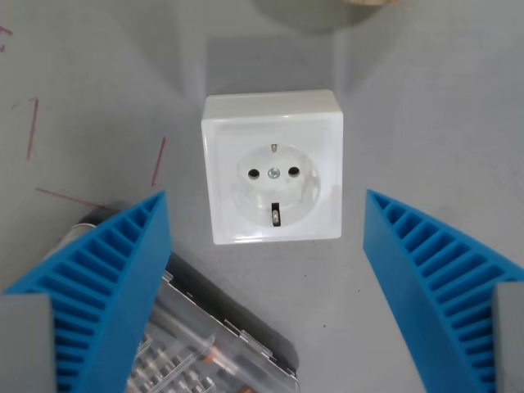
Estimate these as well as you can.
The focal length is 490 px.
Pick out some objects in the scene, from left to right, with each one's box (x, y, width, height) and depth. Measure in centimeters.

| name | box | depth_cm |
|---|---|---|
| clear plastic organizer box | [126, 276, 174, 117] | 29.3 |
| white power socket | [201, 90, 142, 154] | 23.0 |
| metal screw | [268, 167, 12, 12] | 23.4 |

